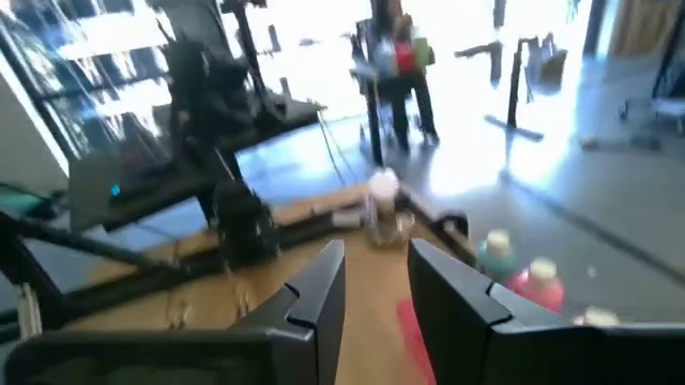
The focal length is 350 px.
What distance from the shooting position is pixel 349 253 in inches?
27.80

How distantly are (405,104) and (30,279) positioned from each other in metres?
2.770

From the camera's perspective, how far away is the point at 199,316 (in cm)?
61.7

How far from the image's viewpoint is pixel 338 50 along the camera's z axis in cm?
352.9

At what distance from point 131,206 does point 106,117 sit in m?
2.987

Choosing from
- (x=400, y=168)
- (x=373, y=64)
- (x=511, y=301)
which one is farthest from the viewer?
(x=400, y=168)

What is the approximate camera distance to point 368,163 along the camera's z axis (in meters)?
2.941

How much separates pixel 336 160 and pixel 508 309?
9.920ft

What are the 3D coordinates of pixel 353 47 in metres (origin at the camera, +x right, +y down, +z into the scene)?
(0.040, -1.400, 3.356)

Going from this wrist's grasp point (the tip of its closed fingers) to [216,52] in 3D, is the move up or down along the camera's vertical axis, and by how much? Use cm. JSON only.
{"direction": "up", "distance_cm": 22.3}

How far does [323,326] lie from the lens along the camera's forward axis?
2.47 inches

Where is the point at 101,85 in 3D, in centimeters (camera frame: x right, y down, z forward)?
(-223.2, -96.2, 308.6)

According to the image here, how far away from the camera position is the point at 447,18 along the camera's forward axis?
3680mm

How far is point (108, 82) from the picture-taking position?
310.0 centimetres

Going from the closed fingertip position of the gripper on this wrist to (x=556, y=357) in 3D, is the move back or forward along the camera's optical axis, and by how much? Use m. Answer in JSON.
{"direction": "back", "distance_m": 0.067}

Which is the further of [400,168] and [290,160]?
[290,160]

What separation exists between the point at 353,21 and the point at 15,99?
9.755 feet

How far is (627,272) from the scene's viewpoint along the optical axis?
1.618 meters

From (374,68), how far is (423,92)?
0.814 metres

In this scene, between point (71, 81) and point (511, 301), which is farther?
point (71, 81)

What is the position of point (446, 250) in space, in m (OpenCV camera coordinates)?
(0.189, 0.114, 0.674)

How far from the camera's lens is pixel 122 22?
2985 millimetres

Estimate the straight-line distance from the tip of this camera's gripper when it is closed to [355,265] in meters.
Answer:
0.579

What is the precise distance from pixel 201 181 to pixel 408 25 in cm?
201.0

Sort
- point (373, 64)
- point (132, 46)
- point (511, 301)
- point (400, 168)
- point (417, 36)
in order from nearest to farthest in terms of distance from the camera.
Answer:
point (511, 301), point (417, 36), point (373, 64), point (400, 168), point (132, 46)

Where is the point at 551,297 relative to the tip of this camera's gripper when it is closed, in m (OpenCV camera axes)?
(0.214, 0.099, 0.274)

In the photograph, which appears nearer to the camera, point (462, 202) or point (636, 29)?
point (462, 202)
